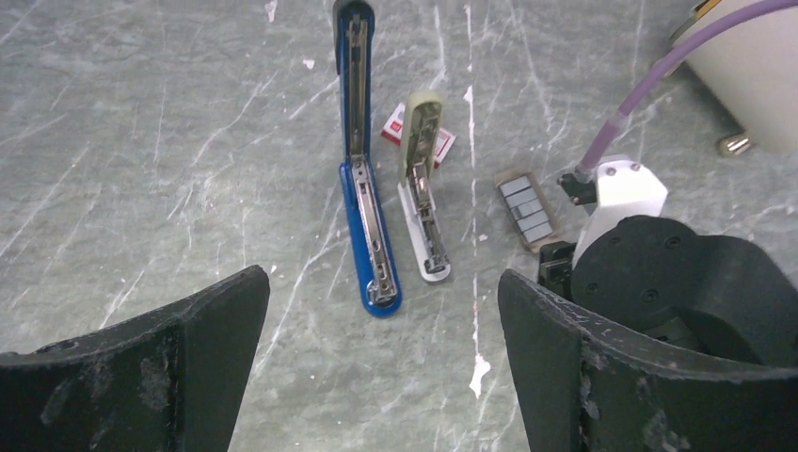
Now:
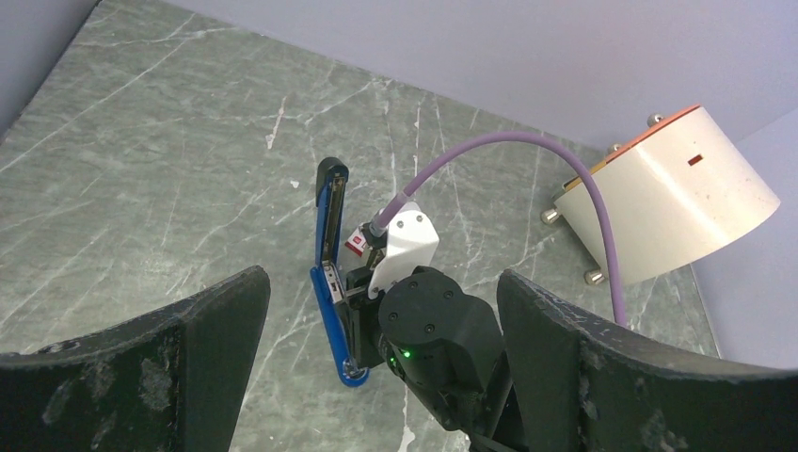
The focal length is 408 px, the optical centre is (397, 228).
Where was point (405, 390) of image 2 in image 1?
[474, 312]
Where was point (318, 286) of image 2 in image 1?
[347, 189]
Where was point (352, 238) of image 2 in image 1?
[389, 125]
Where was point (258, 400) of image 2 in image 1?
[292, 335]
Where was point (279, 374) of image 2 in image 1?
[313, 302]
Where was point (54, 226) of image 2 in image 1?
[27, 150]
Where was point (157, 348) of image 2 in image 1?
on the gripper
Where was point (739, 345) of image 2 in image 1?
out of view
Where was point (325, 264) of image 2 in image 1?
[354, 159]
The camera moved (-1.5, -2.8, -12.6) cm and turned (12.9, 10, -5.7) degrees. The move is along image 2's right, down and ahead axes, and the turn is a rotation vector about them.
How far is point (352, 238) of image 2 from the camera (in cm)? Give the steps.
Match in image 1: (389, 125)
Lens distortion: small
Corrected for the turn = (389, 125) rotated by (-12.9, -10, 5.7) degrees = (324, 214)
Shift in x = 324 − 352 = -28 px
Pixels from centre = 324 − 397 = -73 px
Depth = (focal length × move right − pixels from centre × move ahead) / shift = (408 × (-1.5) − (-73) × (-12.6)) / (-28) = (-612 − 919.8) / (-28) = -1531.8 / (-28) = 54.7 cm
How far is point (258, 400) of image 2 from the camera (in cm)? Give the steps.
Match in image 1: (292, 335)
Lens distortion: small
Corrected for the turn = (292, 335) rotated by (-12.9, -10, 5.7) degrees = (180, 436)
Shift in x = 180 − 258 = -78 px
Pixels from centre = 180 − 397 = -217 px
Depth = (focal length × move right − pixels from centre × move ahead) / shift = (408 × (-1.5) − (-217) × (-12.6)) / (-78) = (-612 − 2734.2) / (-78) = -3346.2 / (-78) = 42.9 cm
